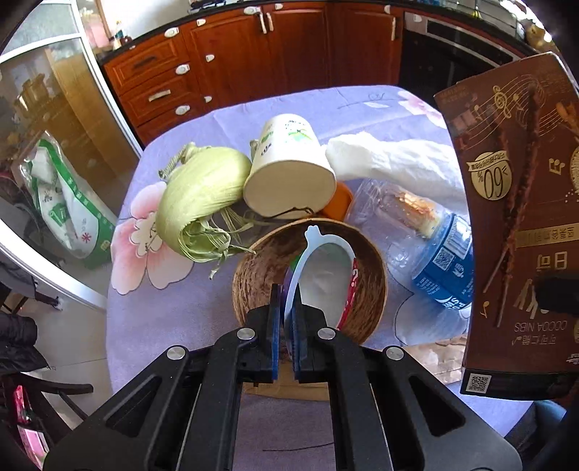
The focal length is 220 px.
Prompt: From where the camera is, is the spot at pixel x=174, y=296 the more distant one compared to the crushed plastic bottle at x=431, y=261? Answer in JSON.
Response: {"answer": true}

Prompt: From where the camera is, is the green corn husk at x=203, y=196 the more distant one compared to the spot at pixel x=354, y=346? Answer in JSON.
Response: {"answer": true}

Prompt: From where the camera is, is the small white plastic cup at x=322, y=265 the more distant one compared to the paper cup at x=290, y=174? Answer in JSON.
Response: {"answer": false}

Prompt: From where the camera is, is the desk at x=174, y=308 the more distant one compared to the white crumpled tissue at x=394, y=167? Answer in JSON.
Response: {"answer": true}

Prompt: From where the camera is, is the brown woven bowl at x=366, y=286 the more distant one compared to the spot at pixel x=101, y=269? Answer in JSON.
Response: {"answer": false}

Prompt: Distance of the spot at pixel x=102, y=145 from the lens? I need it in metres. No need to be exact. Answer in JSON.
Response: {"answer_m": 0.65}

